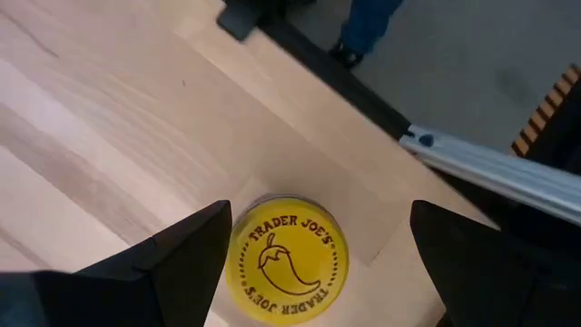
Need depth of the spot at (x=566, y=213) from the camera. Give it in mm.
Maybe 161 mm.
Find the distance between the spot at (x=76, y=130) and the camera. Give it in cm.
Roughly 21.0 cm.
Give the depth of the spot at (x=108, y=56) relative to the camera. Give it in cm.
The camera is 21.7 cm from the spot at (x=108, y=56).
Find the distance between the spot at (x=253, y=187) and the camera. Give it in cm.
Depth: 21.8 cm.
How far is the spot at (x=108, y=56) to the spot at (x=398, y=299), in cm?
About 28.3 cm, straight-line.
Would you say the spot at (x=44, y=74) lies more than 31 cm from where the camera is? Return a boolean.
false
